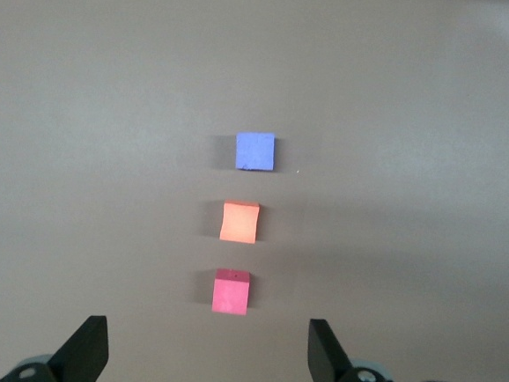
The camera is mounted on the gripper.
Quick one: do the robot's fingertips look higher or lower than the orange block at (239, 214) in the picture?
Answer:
lower
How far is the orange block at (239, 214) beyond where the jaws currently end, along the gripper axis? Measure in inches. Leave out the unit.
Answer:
16
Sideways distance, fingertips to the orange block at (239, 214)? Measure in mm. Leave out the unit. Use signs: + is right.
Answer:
+26
